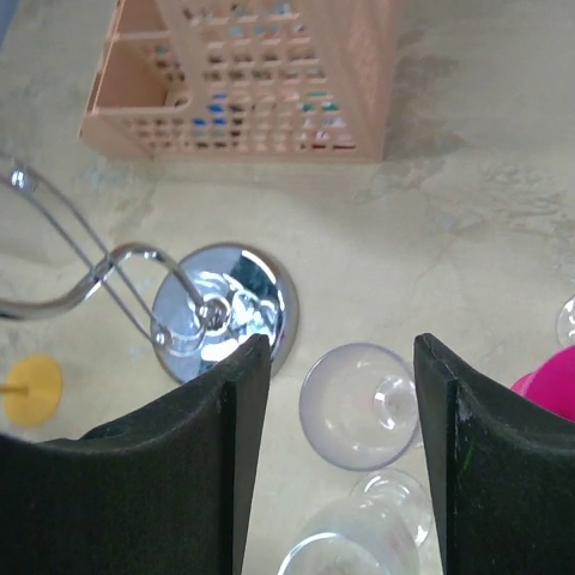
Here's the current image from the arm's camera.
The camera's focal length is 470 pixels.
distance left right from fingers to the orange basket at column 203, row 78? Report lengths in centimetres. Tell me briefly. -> 10.8 cm left to line up with the orange basket.
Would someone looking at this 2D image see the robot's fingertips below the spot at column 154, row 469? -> No.
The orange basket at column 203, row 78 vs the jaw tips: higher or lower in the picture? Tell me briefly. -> The orange basket at column 203, row 78 is higher in the picture.
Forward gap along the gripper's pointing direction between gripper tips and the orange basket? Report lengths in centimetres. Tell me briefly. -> Roughly 27.1 cm.
